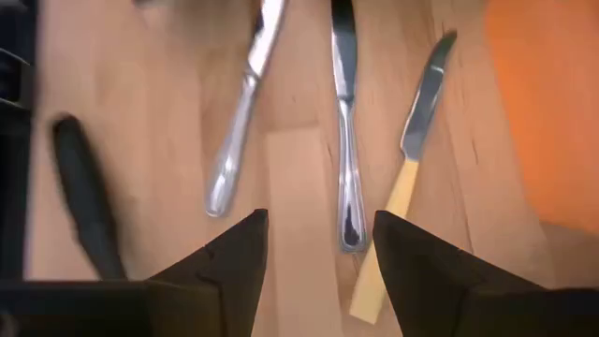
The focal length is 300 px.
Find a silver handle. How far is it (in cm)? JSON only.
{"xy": [350, 212], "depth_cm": 21.6}
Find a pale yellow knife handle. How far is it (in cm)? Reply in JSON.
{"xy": [369, 290], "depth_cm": 20.6}
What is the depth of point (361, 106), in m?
0.228
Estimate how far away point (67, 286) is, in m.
0.034
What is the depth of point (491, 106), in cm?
21.6
